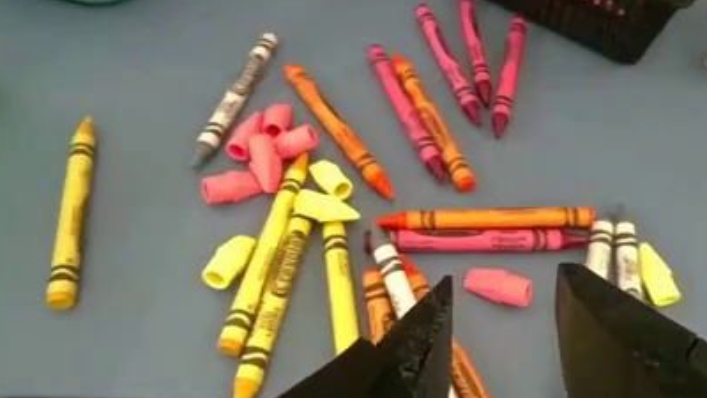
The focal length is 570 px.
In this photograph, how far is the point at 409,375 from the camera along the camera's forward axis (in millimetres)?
64

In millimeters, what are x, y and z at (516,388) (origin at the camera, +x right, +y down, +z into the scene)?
(58, 67, 196)

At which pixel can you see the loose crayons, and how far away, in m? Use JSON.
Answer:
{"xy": [366, 163], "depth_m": 0.249}

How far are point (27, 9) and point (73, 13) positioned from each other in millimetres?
24

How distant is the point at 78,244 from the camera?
234 mm

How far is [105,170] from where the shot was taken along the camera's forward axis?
26.1 cm

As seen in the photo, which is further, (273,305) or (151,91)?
(151,91)

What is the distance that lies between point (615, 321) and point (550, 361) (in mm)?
139

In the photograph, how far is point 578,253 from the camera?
0.743 ft

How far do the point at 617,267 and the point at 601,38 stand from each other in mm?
137

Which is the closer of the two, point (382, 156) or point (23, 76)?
point (382, 156)

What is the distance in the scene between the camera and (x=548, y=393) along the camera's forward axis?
0.637ft

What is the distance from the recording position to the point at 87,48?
30.8cm

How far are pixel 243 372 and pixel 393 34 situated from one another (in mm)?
195

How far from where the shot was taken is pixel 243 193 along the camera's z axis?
245mm

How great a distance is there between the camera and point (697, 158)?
0.254 m

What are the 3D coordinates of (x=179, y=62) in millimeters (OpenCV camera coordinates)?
(-85, -68, 300)

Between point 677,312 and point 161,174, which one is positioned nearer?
point 677,312
